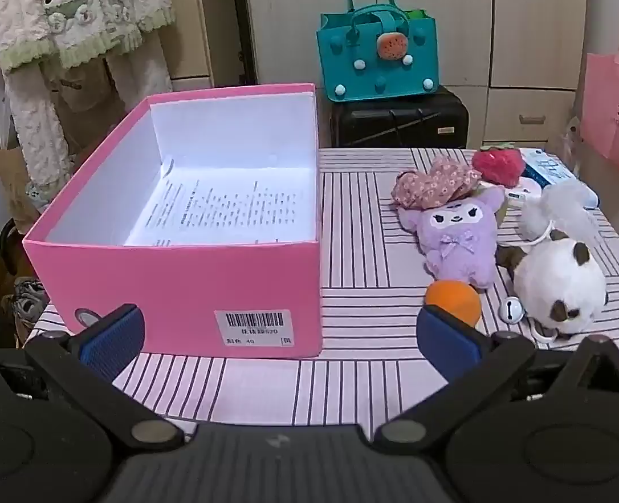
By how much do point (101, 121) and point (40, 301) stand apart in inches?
24.56

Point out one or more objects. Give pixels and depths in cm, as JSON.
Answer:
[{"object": "striped table", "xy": [363, 222], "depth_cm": 42.0}]

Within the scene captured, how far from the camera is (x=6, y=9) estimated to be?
1.852ft

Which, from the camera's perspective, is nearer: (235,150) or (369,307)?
(369,307)

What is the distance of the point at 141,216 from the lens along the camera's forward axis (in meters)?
0.436

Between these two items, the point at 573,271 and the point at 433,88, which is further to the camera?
the point at 433,88

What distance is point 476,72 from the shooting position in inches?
42.84

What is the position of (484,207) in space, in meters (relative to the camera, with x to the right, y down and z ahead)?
(0.158, -0.036, 0.359)

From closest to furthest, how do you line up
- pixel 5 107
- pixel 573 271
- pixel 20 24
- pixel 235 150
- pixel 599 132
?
pixel 573 271, pixel 235 150, pixel 20 24, pixel 599 132, pixel 5 107

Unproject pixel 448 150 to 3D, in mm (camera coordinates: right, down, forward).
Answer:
(184, -129, 528)

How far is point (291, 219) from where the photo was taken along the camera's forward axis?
1.381ft

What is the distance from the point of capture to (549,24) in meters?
0.975

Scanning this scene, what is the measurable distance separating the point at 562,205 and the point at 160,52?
45.93 inches

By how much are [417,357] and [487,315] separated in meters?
0.072

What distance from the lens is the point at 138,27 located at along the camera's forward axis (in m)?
0.935

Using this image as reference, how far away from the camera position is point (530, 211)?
36.3cm

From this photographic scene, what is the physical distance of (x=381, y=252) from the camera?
15.15 inches

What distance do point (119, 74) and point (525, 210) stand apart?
1.129m
